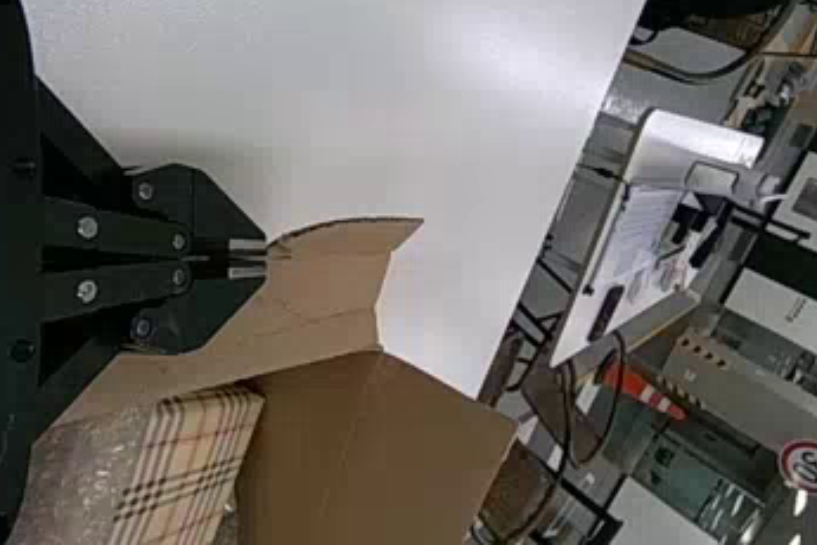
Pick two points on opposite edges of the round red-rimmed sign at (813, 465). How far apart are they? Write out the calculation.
Physical span ≈ 42.7 cm
Endpoints: (813, 441), (813, 494)
Apparent span = 494 − 441 = 53 px
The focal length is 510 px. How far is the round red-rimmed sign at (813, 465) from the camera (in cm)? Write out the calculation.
Distance = focal length × physical span ÷ apparent span = 510 × 42.7 ÷ 53 = 410.9 cm
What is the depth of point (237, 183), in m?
0.260
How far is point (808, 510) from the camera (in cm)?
690.0
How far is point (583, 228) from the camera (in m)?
2.914
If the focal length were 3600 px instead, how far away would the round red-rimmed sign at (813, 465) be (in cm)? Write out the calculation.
Distance = focal length × physical span ÷ apparent span = 3600 × 42.7 ÷ 53 = 2900.4 cm
